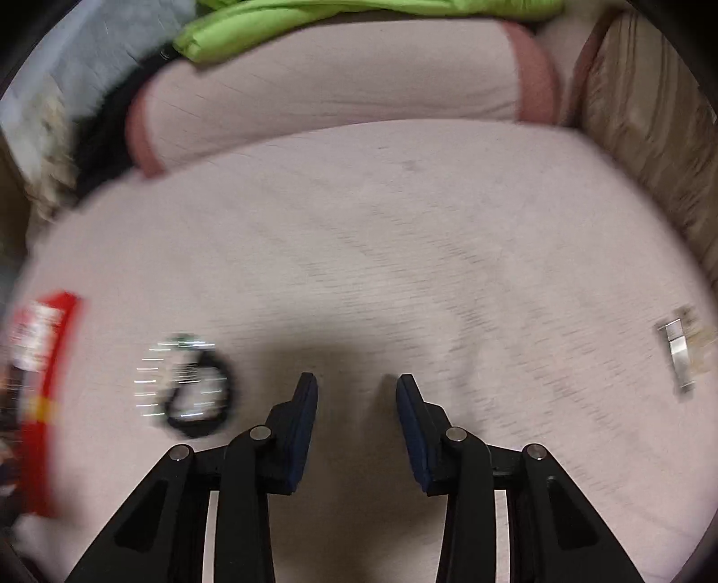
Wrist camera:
**Question:** Which has the larger distance to the camera, the point at (475, 151) or the point at (404, 512)?
**Answer:** the point at (475, 151)

**Question:** Determine whether the point at (289, 343) is located at a distance greater than 9 centimetres from the camera.
**Answer:** yep

**Question:** At what distance from the camera does the point at (285, 313) appear? Round it. Say it as you would aloud.
**Answer:** seventeen centimetres

**Question:** Please report the distance between the lens and the point at (546, 282). Round it. Say it as you would aloud.
**Answer:** fifteen centimetres

